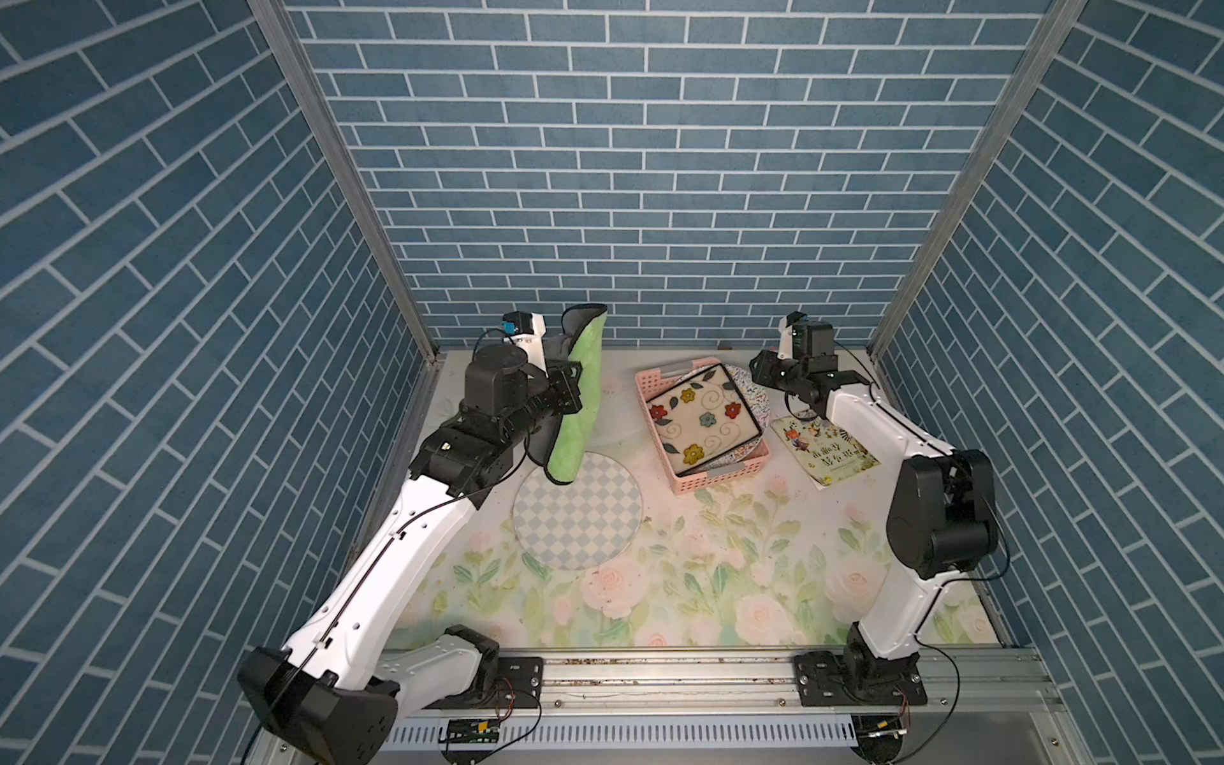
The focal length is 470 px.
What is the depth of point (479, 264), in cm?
106.1
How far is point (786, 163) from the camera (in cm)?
90.0
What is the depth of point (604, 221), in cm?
99.0
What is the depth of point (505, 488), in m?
0.971
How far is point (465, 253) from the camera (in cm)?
105.2
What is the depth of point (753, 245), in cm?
103.8
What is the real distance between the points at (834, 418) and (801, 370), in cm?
13.0
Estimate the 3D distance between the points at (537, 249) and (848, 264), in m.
0.705
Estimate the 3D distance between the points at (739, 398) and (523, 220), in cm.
59.5
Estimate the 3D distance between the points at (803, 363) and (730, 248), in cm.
38.8
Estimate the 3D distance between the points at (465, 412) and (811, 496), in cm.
73.4
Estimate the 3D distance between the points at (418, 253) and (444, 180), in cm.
20.1
